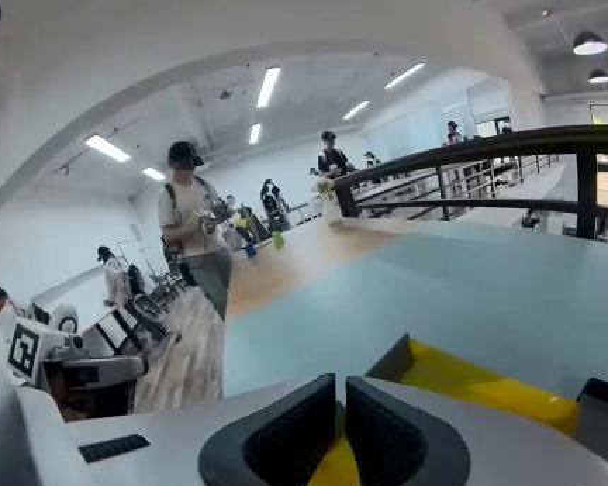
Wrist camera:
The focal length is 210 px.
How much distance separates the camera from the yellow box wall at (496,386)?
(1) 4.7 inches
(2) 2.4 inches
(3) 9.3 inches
1

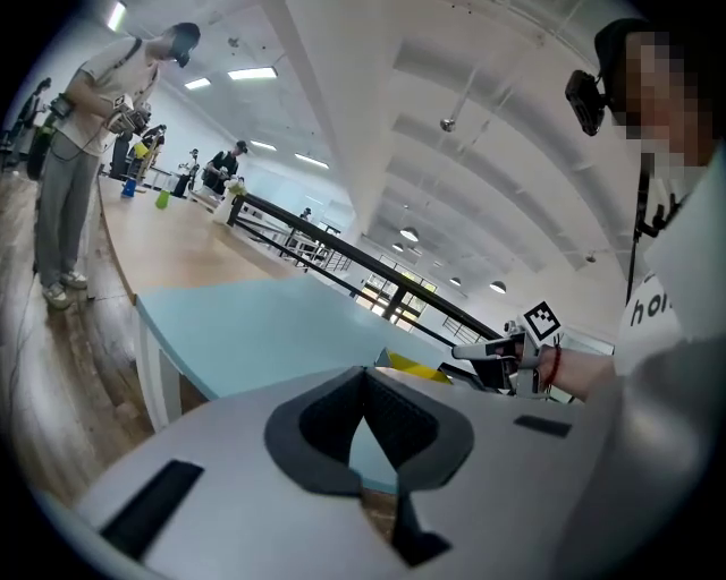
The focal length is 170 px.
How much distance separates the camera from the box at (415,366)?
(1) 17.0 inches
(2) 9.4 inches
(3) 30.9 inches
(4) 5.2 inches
1

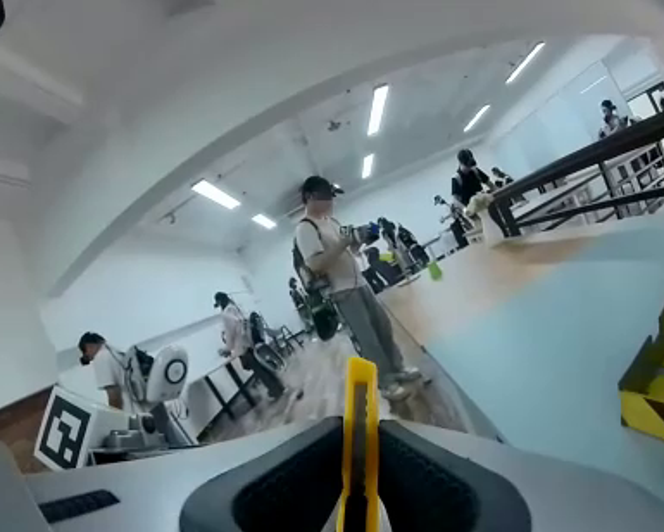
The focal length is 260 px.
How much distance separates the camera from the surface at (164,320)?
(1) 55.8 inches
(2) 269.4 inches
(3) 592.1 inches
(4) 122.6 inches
4

